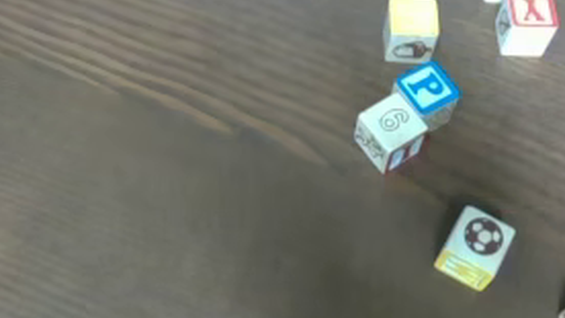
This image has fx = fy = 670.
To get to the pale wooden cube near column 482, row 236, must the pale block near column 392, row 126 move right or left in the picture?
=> right
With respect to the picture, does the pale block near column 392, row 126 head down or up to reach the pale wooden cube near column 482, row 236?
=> down
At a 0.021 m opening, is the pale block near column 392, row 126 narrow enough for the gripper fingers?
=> no
